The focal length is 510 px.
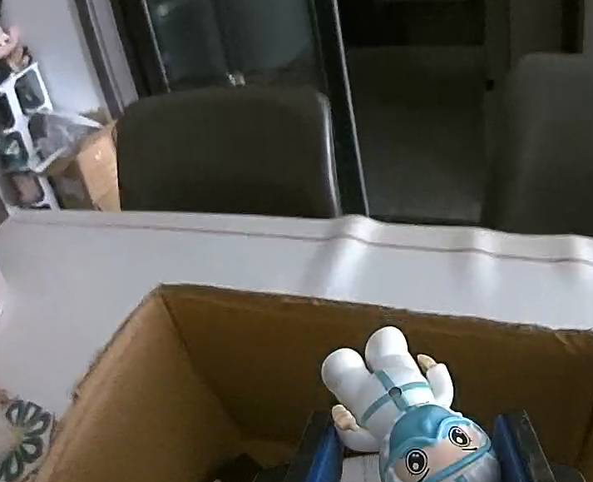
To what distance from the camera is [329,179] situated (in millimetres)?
579

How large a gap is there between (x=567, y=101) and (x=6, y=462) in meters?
0.718

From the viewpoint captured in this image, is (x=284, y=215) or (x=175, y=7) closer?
(x=284, y=215)

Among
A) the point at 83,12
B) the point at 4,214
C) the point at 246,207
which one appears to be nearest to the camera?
the point at 246,207

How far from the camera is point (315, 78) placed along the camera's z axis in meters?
1.510

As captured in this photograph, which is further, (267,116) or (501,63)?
(501,63)

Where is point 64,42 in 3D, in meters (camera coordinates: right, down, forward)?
(-0.867, -0.714, 1.624)

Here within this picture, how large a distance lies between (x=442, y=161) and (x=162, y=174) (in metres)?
1.505

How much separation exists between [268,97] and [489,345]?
1.531 feet

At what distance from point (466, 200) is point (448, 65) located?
1.451 m

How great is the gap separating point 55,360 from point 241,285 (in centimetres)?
21.5

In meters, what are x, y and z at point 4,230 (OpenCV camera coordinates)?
(-0.501, -0.031, 0.770)

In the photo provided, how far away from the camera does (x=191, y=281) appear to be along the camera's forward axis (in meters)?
0.527

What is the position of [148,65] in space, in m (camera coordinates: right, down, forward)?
(-0.542, -0.613, 1.687)

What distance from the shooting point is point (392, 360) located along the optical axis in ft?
0.391

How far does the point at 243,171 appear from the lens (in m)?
0.628

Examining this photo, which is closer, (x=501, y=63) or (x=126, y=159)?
(x=126, y=159)

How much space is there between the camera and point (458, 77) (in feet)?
8.733

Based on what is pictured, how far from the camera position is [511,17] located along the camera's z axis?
4.055 ft

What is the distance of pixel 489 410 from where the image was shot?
22.4 cm

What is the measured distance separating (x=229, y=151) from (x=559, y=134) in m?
0.405

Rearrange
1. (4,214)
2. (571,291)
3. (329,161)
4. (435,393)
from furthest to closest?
(4,214) > (329,161) > (571,291) > (435,393)

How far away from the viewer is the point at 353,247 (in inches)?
19.66
